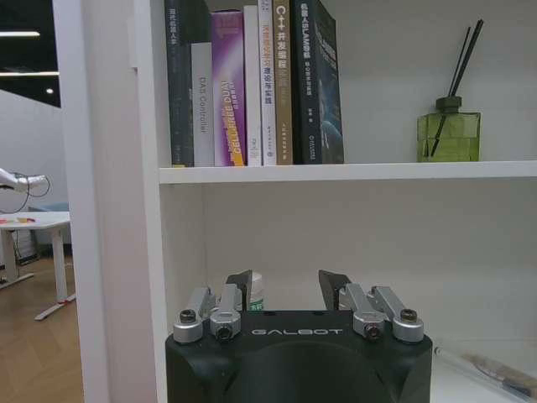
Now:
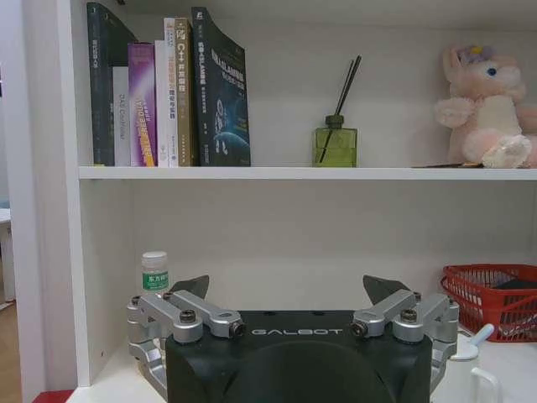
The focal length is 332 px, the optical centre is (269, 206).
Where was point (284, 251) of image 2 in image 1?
[381, 265]
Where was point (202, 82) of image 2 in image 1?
[306, 56]
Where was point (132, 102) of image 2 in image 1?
[216, 86]
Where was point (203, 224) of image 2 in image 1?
[285, 233]
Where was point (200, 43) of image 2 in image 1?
[303, 4]
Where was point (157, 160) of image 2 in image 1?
[246, 158]
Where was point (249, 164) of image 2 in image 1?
[343, 161]
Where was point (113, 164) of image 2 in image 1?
[193, 164]
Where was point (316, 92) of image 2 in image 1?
[423, 70]
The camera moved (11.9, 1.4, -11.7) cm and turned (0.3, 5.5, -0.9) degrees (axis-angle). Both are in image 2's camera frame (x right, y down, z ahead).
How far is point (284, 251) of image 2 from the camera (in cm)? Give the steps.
Match in image 1: (381, 265)
Lens distortion: small
Corrected for the turn = (381, 265) rotated by (-0.3, -5.5, 0.9) degrees = (346, 267)
Parallax in x = 346 - 284 = 62 px
Pixels from centre = 346 - 269 = 77 px
Depth = (focal length * move right - pixels from centre * move ahead) / parallax = (332 * 11.9 - 77 * (-11.7)) / 62 = (3950.8 - (-900.9)) / 62 = 4851.7 / 62 = 78.3 cm
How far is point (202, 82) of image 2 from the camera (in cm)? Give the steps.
Match in image 1: (306, 56)
Lens distortion: small
Corrected for the turn = (306, 56) rotated by (-0.3, -5.5, 0.9) degrees = (276, 59)
Parallax in x = 276 - 202 = 74 px
Pixels from centre = 276 - 269 = 7 px
Depth = (focal length * move right - pixels from centre * move ahead) / parallax = (332 * 11.9 - 7 * (-11.7)) / 74 = (3950.8 - (-81.9)) / 74 = 4032.7 / 74 = 54.5 cm
